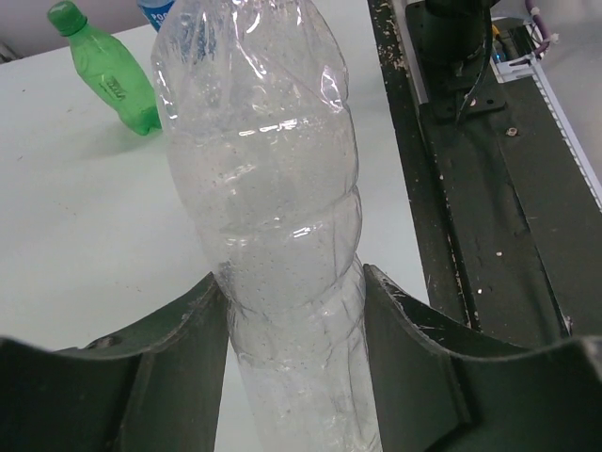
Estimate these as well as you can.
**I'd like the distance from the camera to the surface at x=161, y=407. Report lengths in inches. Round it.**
3

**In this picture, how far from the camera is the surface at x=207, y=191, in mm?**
95

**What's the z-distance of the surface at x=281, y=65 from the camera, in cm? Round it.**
9

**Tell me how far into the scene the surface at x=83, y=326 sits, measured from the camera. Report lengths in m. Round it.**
0.38

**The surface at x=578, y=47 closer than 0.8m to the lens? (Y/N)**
Y

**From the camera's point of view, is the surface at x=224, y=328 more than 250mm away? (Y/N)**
N

